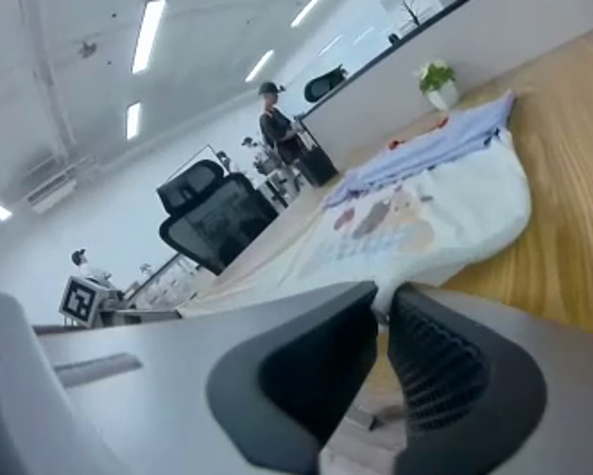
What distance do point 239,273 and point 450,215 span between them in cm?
57.0

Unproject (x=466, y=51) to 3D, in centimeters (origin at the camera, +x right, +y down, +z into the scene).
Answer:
(45.8, -50.9, 52.7)

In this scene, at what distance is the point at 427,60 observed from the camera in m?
0.62

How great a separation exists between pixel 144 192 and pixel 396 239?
6.19 metres

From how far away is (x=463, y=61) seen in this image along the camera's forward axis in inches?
21.85

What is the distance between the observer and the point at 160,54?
391.3cm

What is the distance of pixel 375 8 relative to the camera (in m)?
3.80

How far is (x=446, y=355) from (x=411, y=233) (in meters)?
0.26

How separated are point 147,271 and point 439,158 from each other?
3522 mm

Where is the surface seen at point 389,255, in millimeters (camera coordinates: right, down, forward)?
(108, 25, 318)

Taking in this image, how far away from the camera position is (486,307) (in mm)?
78

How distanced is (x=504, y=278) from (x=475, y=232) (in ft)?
0.21

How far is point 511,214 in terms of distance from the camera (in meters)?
0.19

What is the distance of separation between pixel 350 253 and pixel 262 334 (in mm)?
325

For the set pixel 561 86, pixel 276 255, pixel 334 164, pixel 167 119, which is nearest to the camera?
pixel 561 86

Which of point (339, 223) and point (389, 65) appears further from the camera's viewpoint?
point (389, 65)

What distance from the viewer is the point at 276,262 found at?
0.60 meters

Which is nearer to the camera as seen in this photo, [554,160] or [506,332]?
[506,332]

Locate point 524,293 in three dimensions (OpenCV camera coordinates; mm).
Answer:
(149, 50, 149)

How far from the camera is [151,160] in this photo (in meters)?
5.63

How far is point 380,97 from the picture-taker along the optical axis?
817 mm

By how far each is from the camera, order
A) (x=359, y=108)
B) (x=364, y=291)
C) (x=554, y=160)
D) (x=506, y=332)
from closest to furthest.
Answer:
1. (x=506, y=332)
2. (x=364, y=291)
3. (x=554, y=160)
4. (x=359, y=108)

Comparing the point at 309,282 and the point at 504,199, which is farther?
the point at 309,282
